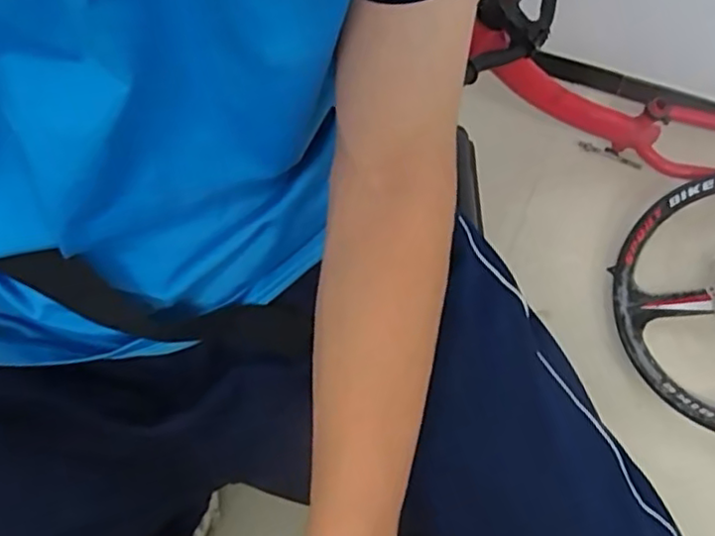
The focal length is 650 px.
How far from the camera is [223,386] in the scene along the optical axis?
475mm

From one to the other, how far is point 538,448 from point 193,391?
253 mm

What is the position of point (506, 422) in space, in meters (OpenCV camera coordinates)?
(0.105, 0.109, 0.451)

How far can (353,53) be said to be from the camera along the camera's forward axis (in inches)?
12.05

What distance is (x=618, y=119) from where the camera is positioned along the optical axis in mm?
987

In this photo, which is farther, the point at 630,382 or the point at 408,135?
the point at 630,382

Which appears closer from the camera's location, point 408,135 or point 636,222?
point 408,135

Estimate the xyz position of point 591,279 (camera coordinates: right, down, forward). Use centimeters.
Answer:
(37.4, 1.9, 100.7)

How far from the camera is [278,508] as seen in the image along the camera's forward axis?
3.010 ft

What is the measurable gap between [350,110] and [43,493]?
391 mm

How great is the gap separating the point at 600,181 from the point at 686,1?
0.333 metres

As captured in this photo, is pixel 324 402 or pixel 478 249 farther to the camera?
pixel 478 249

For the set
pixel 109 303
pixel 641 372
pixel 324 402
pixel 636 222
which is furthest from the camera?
pixel 636 222

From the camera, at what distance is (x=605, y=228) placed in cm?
102.8

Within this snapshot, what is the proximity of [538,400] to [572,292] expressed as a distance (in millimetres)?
604

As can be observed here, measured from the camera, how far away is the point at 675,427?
90.1cm

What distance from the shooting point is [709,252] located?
3.070 feet

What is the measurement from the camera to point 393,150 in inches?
12.81

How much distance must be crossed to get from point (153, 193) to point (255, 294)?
0.380 feet

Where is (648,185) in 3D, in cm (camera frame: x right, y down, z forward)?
(48.0, -13.6, 103.1)

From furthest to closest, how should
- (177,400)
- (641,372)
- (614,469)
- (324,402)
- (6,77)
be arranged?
(641,372)
(177,400)
(614,469)
(324,402)
(6,77)

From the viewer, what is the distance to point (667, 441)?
0.900m

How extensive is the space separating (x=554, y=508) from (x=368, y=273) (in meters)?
0.224
